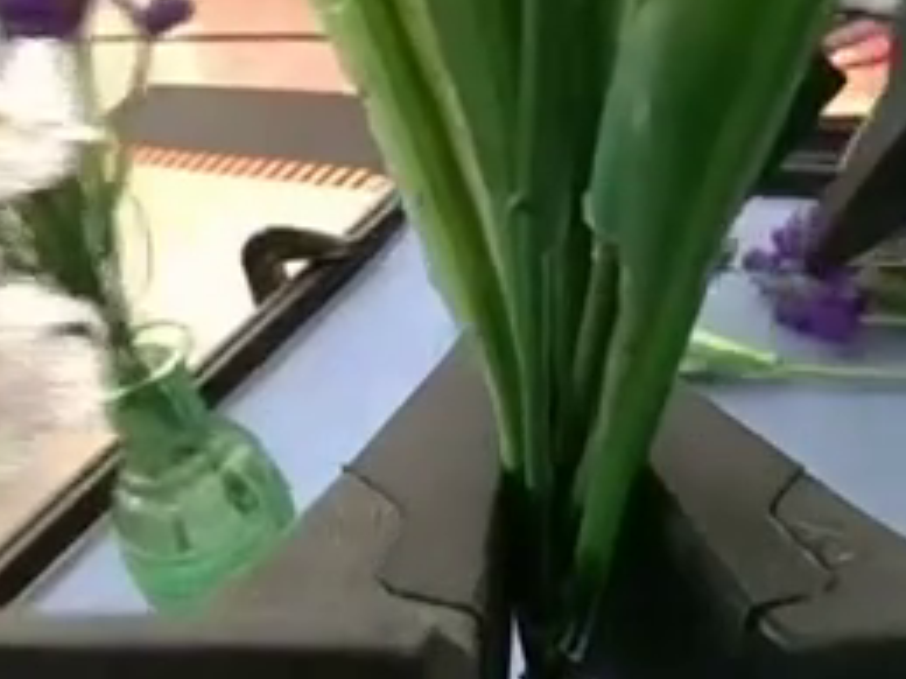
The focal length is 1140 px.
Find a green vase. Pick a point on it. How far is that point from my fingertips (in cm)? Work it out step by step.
Where the fingertips would meet: pixel (541, 376), depth ≈ 11.0 cm
Green vase: pixel (204, 498), depth ≈ 45.3 cm
Forward = object depth - fingertip depth = 45.3 - 11.0 = 34.3 cm
Right of the fingertips ≈ -10.3 cm
Down from the fingertips ≈ 10.9 cm
Distance = sqrt(forward^2 + right^2 + down^2) = sqrt(34.3^2 + (-10.3)^2 + 10.9^2) = 37.4 cm
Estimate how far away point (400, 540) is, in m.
0.07
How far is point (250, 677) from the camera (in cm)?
3.5
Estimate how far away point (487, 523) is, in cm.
6.8
